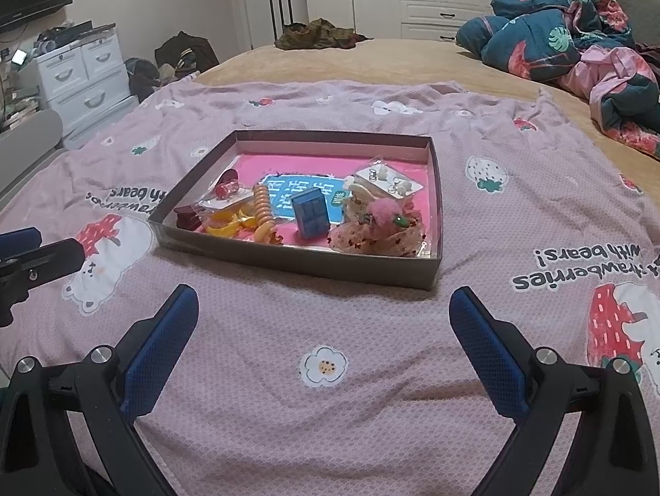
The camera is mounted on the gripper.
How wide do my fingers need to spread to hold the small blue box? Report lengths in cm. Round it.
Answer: 3
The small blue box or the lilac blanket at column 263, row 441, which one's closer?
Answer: lilac blanket
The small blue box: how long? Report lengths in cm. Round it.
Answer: 5
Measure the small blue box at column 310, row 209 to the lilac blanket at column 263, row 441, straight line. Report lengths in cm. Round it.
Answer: 21
